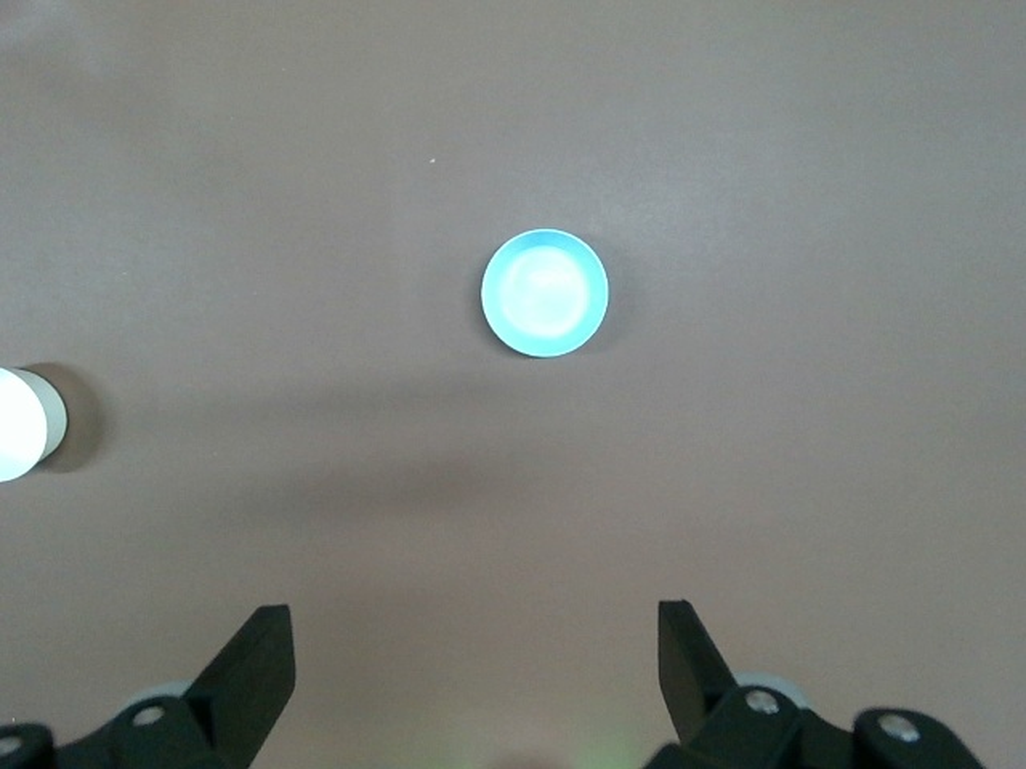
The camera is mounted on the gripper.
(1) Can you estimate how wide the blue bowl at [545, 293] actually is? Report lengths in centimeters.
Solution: 12.4 centimeters or so.
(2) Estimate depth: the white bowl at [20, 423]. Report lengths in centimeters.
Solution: Maybe 60.5 centimeters.
